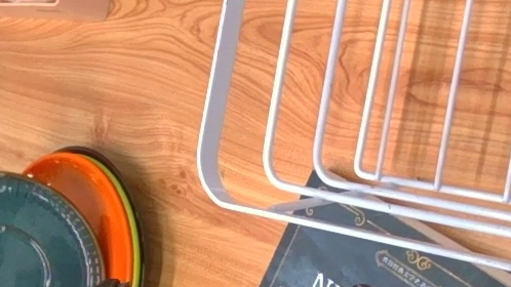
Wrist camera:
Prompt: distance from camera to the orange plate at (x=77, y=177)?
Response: 452 mm

